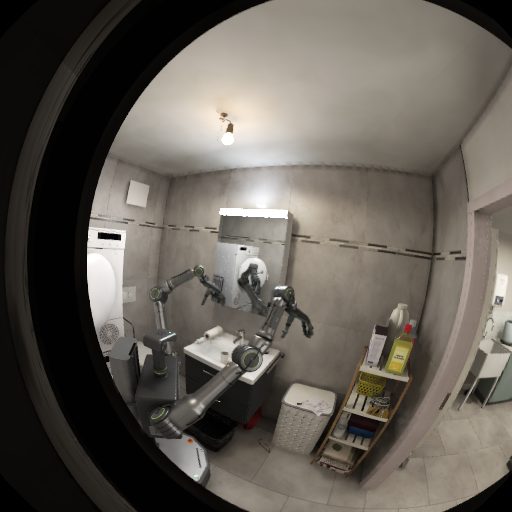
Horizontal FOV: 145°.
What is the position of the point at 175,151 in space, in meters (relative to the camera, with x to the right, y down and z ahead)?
(-0.687, -0.892, 1.478)

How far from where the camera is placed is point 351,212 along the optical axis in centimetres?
136.4

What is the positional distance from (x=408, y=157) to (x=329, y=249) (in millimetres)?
899

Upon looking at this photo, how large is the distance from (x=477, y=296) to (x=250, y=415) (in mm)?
1664

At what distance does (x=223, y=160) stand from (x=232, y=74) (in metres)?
1.047

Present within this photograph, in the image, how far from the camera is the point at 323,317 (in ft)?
4.728

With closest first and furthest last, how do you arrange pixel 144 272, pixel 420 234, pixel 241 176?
pixel 420 234, pixel 241 176, pixel 144 272

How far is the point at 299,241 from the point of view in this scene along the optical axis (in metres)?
1.539

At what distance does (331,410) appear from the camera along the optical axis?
110.2cm

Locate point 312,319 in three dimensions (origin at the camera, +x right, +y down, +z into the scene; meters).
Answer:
(0.438, 0.493, 1.478)

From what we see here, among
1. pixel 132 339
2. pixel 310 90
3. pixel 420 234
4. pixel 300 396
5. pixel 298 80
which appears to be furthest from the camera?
pixel 300 396

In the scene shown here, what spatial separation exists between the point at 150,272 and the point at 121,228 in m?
0.651

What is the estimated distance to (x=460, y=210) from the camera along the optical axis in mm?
690

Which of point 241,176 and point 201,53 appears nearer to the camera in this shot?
point 201,53

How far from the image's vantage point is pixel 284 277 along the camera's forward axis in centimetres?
155.2

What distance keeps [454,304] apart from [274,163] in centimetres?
165.6

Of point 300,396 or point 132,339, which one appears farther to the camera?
point 300,396

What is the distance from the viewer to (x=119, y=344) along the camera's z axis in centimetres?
70.3

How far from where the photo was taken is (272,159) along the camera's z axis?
60.04 inches

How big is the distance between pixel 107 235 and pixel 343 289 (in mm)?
1651

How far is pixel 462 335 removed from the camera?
1.815ft

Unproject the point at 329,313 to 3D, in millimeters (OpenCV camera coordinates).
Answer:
(556, 435, 1422)

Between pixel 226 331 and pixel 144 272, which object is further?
pixel 144 272
